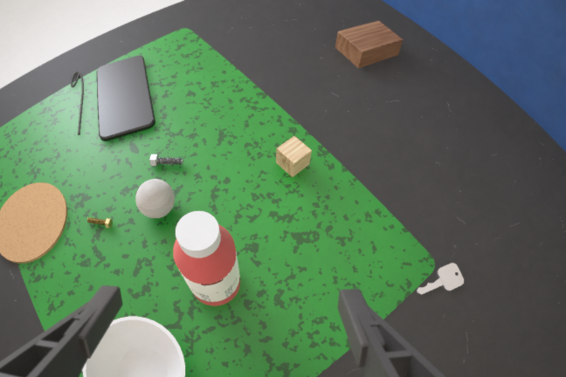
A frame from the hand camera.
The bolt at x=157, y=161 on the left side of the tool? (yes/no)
Yes
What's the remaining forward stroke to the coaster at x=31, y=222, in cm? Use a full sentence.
Projected onto the approach axis, the distance from the fingertips to the coaster at x=31, y=222 comes to 25.7 centimeters.
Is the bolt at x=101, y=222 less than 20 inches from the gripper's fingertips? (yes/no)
Yes
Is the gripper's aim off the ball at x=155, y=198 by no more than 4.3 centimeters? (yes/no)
No
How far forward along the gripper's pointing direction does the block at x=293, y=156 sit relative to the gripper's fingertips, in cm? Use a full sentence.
Depth-wise, along the approach, the block at x=293, y=156 lies in front of the fingers by 29.0 centimeters.
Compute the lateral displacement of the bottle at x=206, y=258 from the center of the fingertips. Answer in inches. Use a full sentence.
Compared with the fingertips, the bottle at x=206, y=258 sits off to the side by 1.1 inches left.
